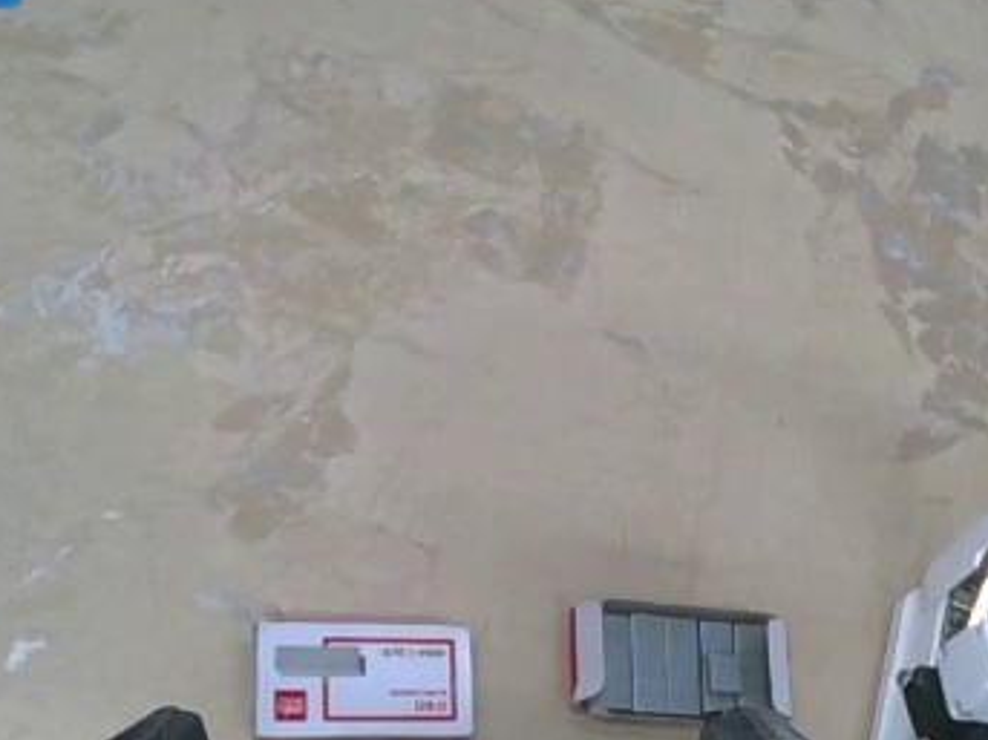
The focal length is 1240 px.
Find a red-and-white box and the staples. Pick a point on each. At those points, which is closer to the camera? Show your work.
Red-and-white box: pixel (364, 680), depth ≈ 39.2 cm
Staples: pixel (681, 660), depth ≈ 43.6 cm
Depths: 39.2 < 43.6
Closer to the camera: red-and-white box
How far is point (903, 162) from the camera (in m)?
0.549
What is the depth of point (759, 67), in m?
0.541
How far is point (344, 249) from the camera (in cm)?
45.3
